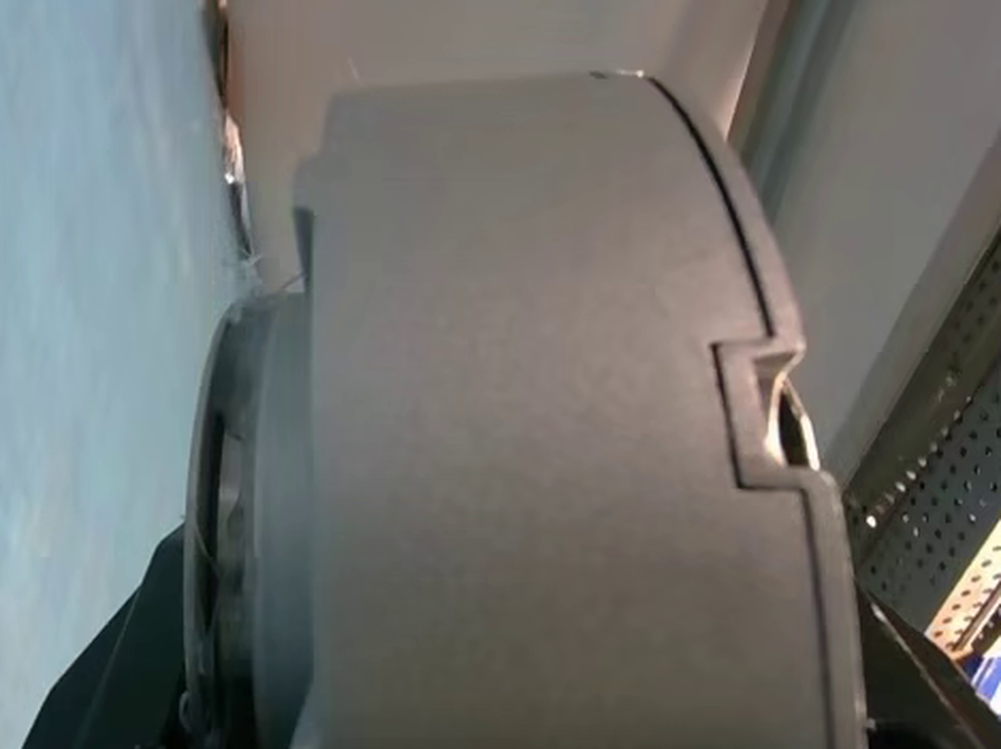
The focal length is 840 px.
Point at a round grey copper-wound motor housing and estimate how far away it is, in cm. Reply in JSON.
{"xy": [521, 604], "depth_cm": 5.9}
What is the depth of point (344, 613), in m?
0.06
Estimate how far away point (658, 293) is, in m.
0.06
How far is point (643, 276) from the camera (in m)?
0.06
